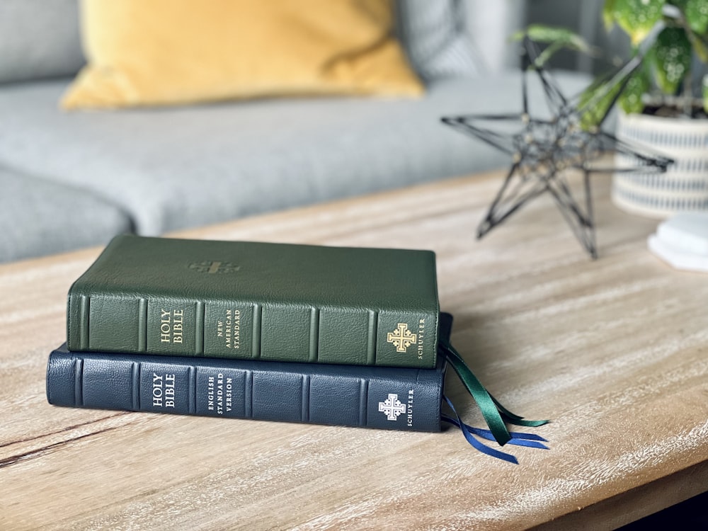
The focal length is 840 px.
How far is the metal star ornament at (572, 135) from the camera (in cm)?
111.8
